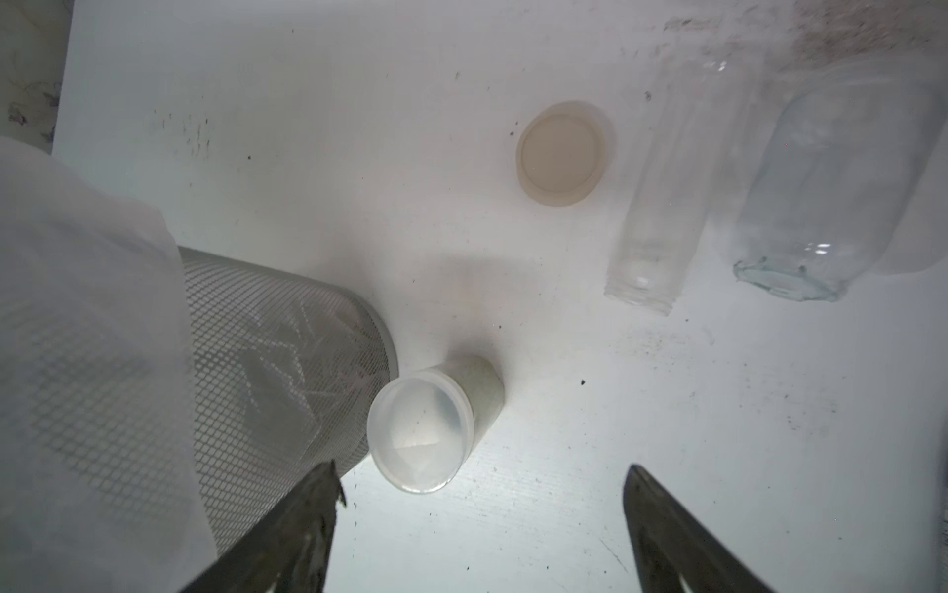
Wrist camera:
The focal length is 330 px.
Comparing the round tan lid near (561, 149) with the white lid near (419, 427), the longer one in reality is the round tan lid.
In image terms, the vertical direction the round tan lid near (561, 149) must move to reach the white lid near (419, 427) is down.
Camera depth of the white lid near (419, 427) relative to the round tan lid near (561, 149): closer.
